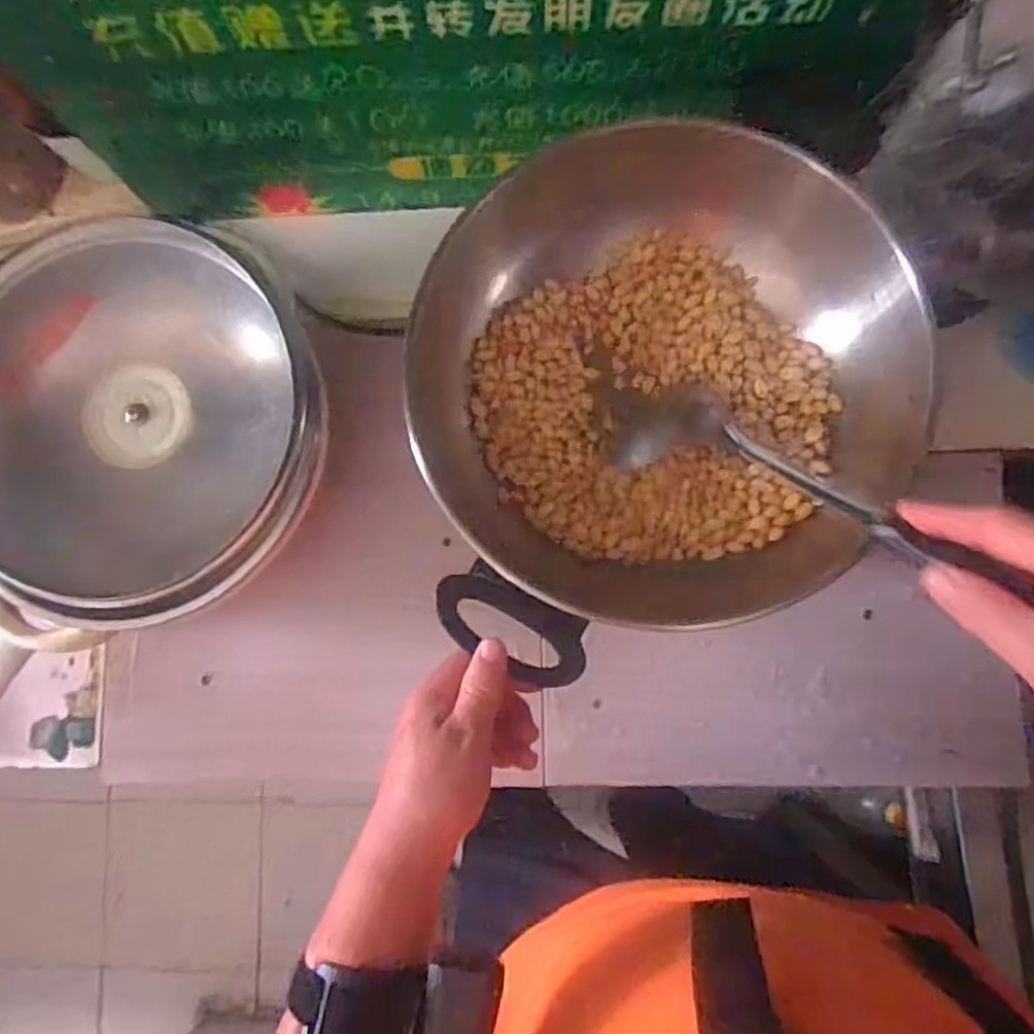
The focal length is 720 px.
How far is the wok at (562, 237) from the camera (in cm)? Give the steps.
Edge pixels: (404, 371), (936, 371)
Physical span ≈ 35.5 cm
Span in the image = 936 - 404 = 532 px
Distance = focal length · physical span / span in the image = 720 · 35.5 / 532 = 48.0 cm
